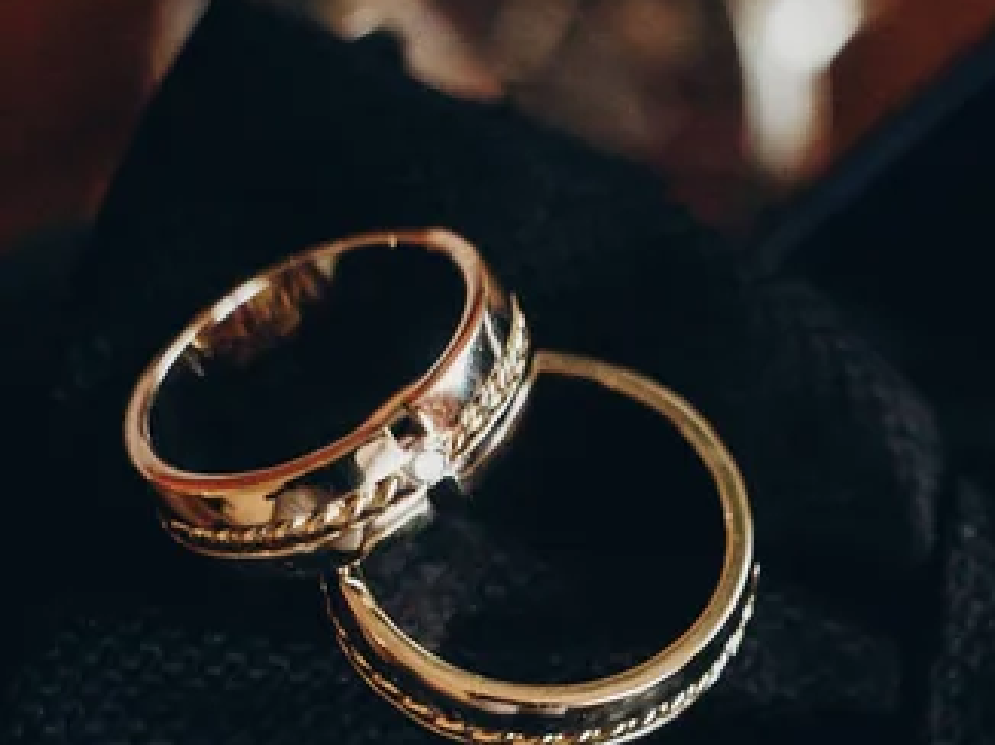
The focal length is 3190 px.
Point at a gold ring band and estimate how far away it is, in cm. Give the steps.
Location: (584, 700)
Edges: (413, 719), (749, 514)
Size in pixels = sqrt((749 - 413)^2 + (719 - 514)^2) = 394 px
Physical size ≈ 1.9 cm
Distance = focal length * physical size / size in pixels = 3190 * 1.9 / 394 = 15.4 cm
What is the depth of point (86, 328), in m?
0.16
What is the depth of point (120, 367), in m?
0.16
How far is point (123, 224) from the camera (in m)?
0.17
